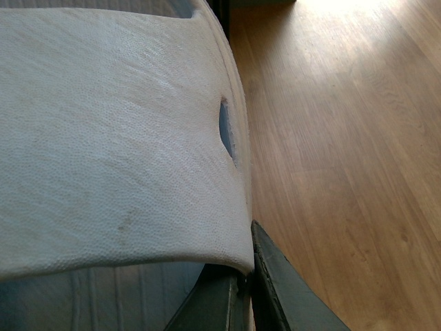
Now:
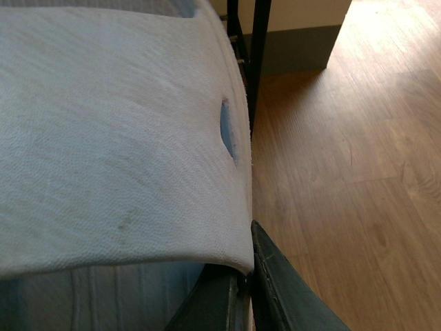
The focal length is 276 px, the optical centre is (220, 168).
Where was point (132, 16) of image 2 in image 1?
moved
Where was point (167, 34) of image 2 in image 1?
moved
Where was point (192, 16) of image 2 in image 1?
moved
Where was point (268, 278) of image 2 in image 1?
on the gripper
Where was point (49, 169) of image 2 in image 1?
moved
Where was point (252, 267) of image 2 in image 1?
on the gripper
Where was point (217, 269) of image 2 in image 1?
on the gripper
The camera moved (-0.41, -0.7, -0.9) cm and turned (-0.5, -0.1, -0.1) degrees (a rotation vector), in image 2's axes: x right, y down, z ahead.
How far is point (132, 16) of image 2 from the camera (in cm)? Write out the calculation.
Match in image 1: it moved, so can't triangulate
Estimated depth ≈ 7.4 cm
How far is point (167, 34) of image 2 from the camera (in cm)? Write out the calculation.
Match in image 1: it moved, so can't triangulate
Estimated depth ≈ 7.5 cm
